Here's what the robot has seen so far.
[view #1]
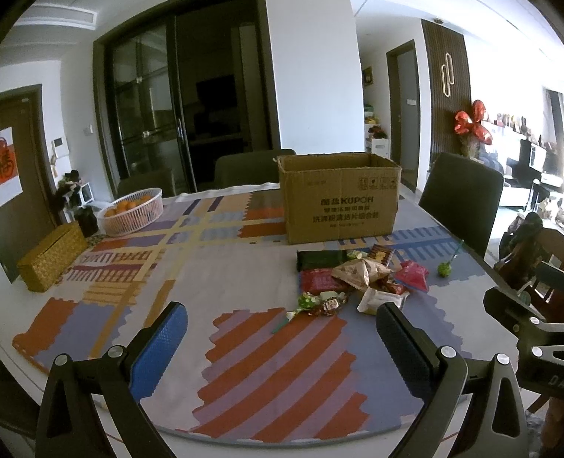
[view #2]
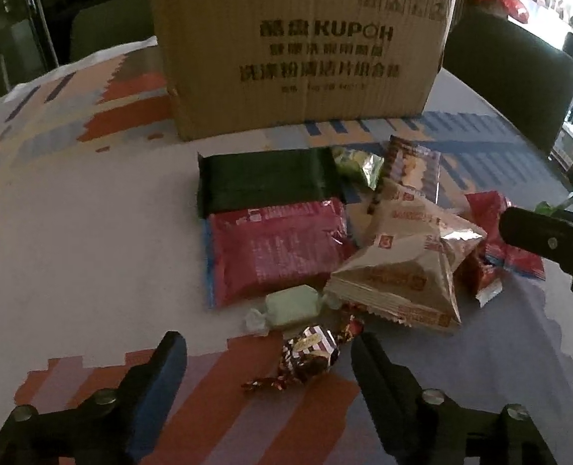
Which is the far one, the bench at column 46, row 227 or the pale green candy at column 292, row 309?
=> The bench.
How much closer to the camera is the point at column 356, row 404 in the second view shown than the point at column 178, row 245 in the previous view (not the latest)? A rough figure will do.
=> 38cm.
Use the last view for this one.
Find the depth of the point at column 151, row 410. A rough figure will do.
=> 7cm.
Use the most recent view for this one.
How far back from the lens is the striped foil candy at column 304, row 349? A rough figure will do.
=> 12cm.
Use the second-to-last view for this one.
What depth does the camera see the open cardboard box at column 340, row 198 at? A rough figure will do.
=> 41cm.
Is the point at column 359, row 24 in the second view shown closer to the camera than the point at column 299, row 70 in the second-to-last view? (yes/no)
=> Yes.
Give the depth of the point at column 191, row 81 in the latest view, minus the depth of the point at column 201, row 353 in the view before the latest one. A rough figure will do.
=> -5cm.
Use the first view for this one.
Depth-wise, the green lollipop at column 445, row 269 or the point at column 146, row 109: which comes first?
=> The green lollipop at column 445, row 269.
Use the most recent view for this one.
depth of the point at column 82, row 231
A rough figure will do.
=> 17cm.
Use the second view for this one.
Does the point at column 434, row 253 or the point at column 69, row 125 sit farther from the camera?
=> The point at column 69, row 125.
